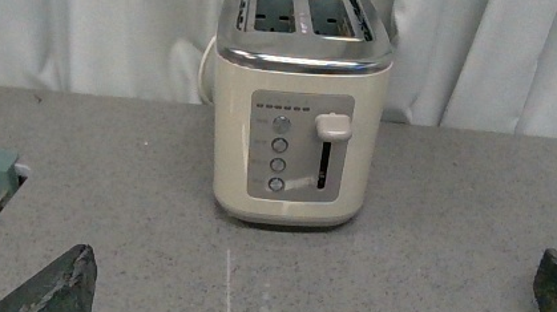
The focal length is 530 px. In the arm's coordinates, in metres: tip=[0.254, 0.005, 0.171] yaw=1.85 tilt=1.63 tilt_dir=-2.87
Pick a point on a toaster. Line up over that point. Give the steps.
Toaster: pixel (302, 43)
Where the gripper would land: below the image
Error right in the image ~ 0.027 m
Error up in the image ~ 0.348 m
Image right, in the arm's axes = (cos(yaw), sin(yaw)) = (cos(1.85), sin(1.85)) = (-0.276, 0.961)
Image up, in the arm's axes = (-sin(yaw), cos(yaw)) = (-0.961, -0.276)
Move = error right * image right + error up * image up = 0.027 * (-0.276, 0.961) + 0.348 * (-0.961, -0.276) = (-0.342, -0.070) m
New position = tip + move = (0.254, 0.005) + (-0.342, -0.070) = (-0.088, -0.065) m
Distance to move = sqrt((-0.342)**2 + (-0.070)**2) = 0.349 m
Already lined up (within 0.02 m)? 0.349 >= 0.02, so no
